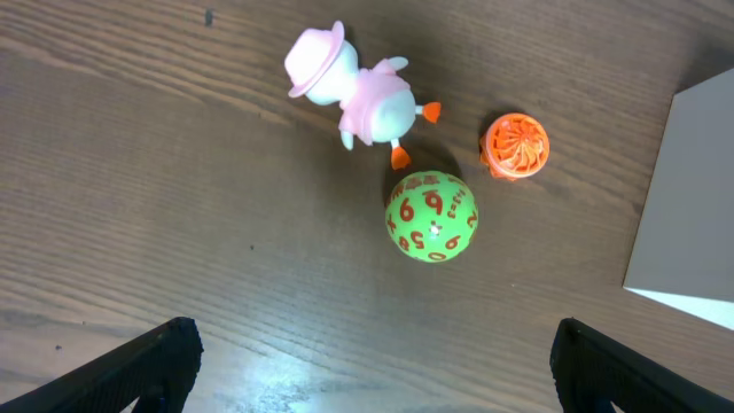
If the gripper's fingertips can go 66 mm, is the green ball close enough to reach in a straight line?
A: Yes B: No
B
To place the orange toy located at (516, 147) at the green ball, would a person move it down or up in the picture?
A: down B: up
A
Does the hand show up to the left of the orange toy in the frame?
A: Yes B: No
A
